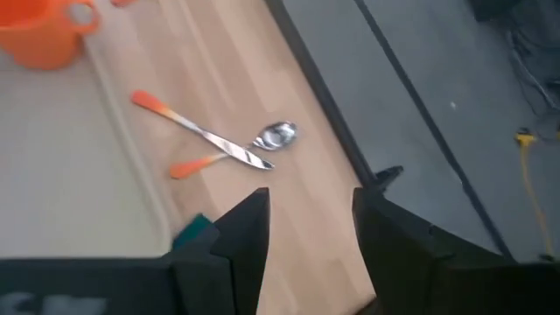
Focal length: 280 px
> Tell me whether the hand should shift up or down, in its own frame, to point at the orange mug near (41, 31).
Up.
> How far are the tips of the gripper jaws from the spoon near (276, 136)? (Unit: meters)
0.355 meters.
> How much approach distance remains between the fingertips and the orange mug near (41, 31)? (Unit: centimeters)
25.3 centimeters.
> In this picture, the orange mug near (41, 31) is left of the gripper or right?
Left.
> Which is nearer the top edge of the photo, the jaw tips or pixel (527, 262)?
The jaw tips.
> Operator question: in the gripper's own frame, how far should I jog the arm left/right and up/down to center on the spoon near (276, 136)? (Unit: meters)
Left: 0.018 meters; down: 0.075 meters.
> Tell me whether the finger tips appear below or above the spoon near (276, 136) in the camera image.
Below.
